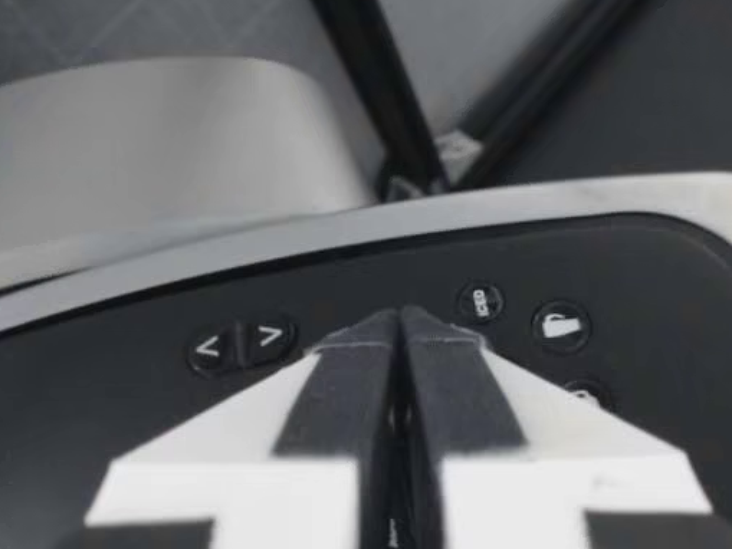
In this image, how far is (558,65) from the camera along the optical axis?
0.503m

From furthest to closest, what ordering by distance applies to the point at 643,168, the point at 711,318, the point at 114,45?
the point at 643,168 > the point at 114,45 > the point at 711,318

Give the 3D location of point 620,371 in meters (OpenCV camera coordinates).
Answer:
(0.046, 0.018, 0.165)

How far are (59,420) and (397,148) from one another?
28.7 cm

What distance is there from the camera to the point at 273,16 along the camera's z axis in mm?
361

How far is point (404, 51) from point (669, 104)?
18.1 centimetres

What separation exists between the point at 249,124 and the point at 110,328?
0.067 m

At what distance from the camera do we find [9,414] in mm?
181

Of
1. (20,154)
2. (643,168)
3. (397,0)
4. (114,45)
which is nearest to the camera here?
(20,154)

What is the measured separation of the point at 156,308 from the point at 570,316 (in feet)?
0.264

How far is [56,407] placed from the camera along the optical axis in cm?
17.9

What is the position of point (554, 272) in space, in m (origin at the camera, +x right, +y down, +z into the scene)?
(0.036, 0.000, 0.174)

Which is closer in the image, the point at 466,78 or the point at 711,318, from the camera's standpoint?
the point at 711,318

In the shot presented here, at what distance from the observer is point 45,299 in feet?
0.634

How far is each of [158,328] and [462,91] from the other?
0.328 metres

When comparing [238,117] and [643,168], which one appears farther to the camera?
[643,168]

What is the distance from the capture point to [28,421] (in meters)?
0.179

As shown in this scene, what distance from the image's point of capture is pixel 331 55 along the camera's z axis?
39.2 centimetres

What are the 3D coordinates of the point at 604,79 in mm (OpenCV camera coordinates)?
(138, -113, 527)

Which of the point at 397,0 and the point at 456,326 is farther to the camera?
the point at 397,0

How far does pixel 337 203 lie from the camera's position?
21.0cm

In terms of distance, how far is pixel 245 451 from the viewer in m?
0.072

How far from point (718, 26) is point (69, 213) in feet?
1.423
